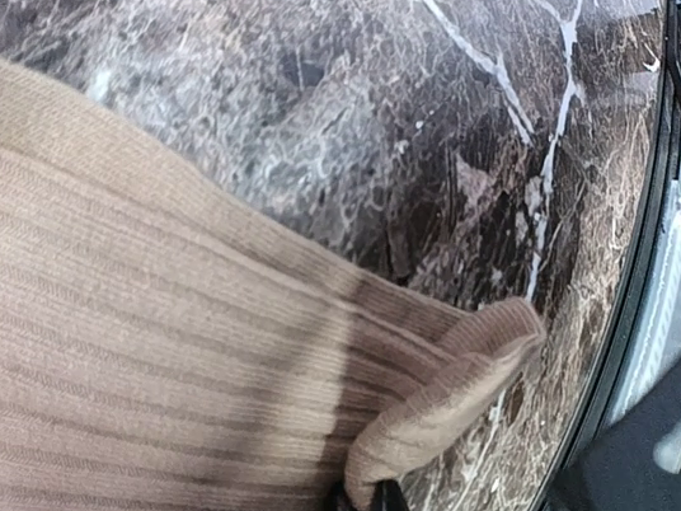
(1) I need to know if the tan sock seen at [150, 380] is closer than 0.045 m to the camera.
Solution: no
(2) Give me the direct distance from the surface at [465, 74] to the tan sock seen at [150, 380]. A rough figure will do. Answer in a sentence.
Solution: I get 0.11 m.
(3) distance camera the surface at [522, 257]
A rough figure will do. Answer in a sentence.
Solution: The depth is 0.13 m.
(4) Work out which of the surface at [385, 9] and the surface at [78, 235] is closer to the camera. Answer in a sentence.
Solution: The surface at [78, 235] is closer to the camera.
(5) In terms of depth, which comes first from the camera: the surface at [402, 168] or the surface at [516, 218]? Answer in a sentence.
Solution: I'd say the surface at [402, 168].
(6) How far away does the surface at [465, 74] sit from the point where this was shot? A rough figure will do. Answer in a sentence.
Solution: It's about 0.11 m away.
